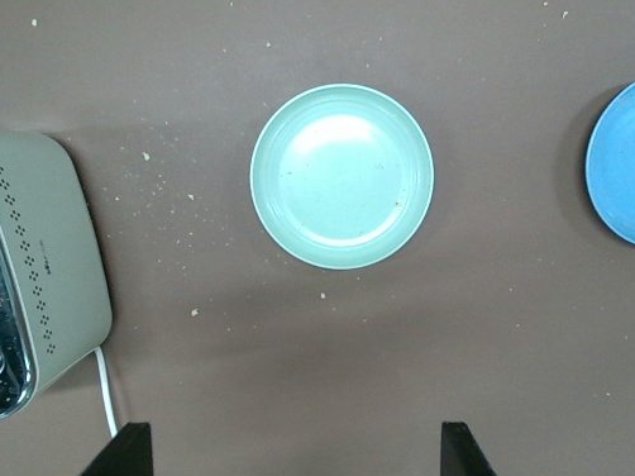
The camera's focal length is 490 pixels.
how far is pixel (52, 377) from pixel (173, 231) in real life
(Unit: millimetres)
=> ~196 mm
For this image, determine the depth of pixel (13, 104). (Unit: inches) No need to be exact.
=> ~21 in
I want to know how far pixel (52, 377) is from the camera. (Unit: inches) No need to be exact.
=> ~17 in
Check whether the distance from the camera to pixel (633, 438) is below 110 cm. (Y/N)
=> Y
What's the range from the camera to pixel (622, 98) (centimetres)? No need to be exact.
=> ~53 cm
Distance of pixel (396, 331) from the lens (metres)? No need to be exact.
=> ~0.58 m
